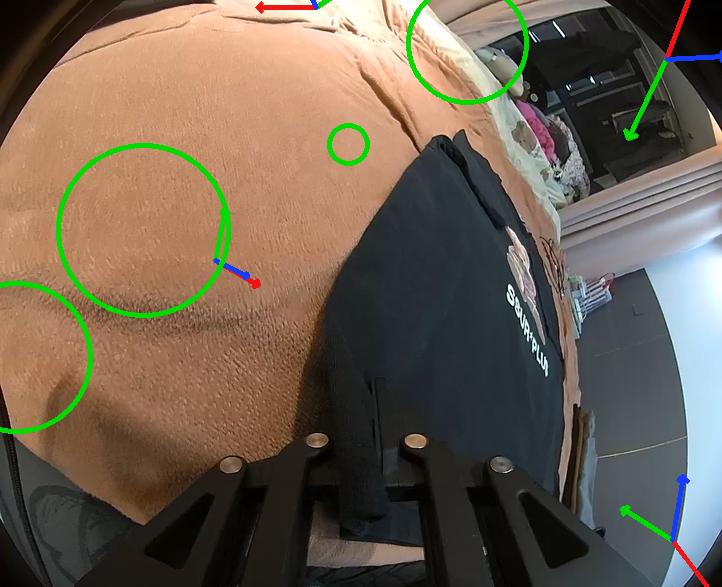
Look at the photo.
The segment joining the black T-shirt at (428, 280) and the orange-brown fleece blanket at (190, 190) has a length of 156 mm.
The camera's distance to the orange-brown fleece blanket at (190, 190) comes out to 93 mm.
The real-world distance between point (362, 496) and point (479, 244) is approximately 285 mm.
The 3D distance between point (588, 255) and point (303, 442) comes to 2040 mm.
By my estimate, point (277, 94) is 143 mm from the camera.
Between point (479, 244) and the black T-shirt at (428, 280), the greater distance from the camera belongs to point (479, 244).
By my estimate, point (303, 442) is 79 mm from the camera.
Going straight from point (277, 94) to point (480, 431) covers 293 mm.
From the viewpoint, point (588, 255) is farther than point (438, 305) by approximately 1179 mm.
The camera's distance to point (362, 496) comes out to 65 mm.
